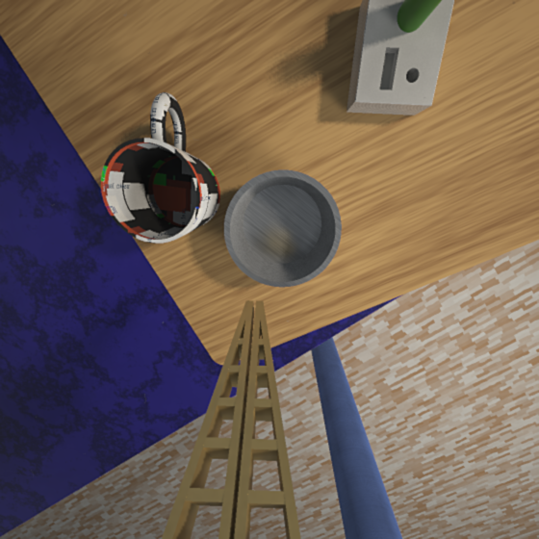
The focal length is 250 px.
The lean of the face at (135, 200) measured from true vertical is 2°.
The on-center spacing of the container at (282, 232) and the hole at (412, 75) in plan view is 0.150 m.
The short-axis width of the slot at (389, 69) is 0.009 m.
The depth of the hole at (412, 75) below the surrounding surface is 0.016 m.
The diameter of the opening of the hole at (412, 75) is 0.009 m.
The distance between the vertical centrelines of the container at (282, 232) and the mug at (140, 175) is 0.100 m.
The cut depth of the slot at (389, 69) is 0.008 m.
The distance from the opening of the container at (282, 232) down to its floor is 0.041 m.
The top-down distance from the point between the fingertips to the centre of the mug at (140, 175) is 0.099 m.
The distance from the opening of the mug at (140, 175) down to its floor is 0.068 m.
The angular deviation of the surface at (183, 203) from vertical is 90°.
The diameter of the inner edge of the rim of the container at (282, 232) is 0.088 m.
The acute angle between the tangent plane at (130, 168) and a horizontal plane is 89°.
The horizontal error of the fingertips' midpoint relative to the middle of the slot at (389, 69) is 0.173 m.
